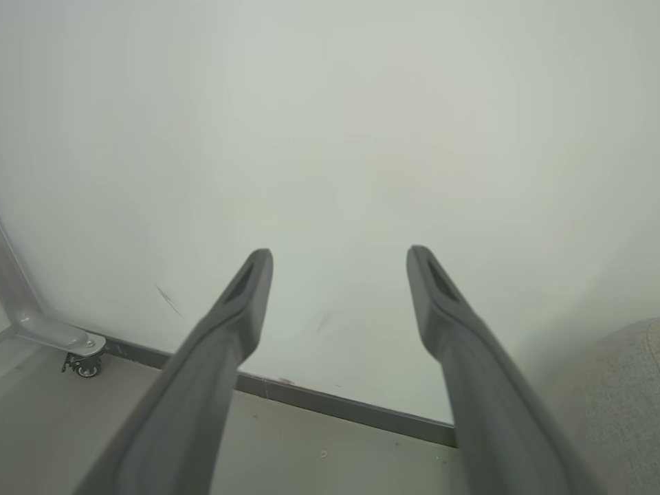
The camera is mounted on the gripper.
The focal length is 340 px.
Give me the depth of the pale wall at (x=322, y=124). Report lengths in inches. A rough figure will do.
13 inches.
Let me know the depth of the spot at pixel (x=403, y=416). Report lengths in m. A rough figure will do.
0.48 metres.
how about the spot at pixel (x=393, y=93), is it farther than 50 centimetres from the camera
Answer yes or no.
No.
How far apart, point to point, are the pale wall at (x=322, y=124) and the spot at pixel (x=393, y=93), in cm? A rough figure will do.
7 centimetres.
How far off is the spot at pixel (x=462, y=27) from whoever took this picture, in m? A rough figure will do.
0.26 metres.
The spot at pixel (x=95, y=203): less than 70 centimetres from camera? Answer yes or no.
Yes.
